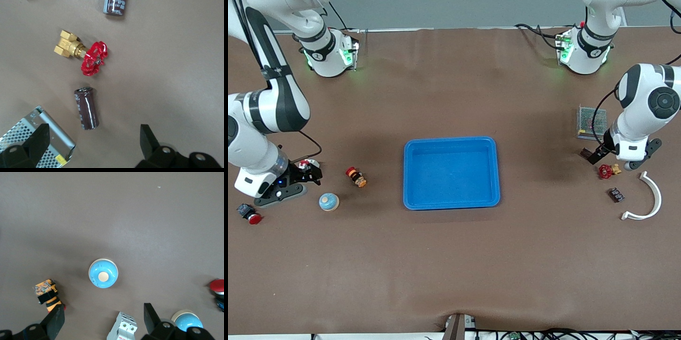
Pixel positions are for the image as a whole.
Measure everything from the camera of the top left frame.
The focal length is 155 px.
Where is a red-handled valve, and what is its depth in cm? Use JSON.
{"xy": [83, 52], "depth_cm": 21.5}
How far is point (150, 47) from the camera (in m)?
0.23
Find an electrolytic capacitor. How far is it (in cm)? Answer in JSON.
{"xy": [86, 108], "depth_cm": 23.1}
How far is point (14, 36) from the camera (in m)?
0.25
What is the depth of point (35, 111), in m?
0.26
